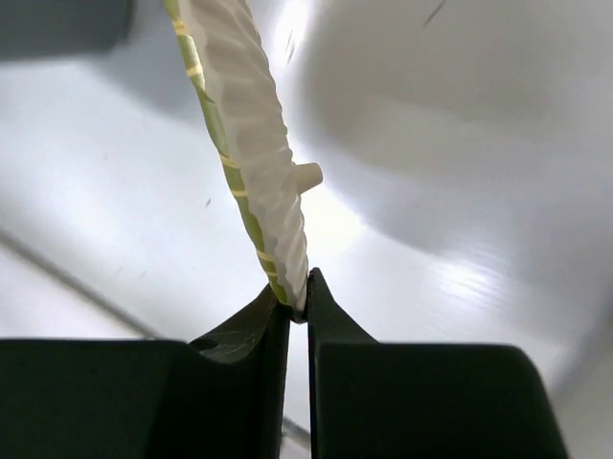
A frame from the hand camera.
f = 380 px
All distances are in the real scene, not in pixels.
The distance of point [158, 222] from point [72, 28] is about 173 mm.
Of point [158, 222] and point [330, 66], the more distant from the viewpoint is point [158, 222].
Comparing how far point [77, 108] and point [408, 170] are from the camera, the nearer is point [408, 170].
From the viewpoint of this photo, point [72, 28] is 257 mm away.
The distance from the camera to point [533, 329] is 235 mm.
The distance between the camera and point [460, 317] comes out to 255 mm.
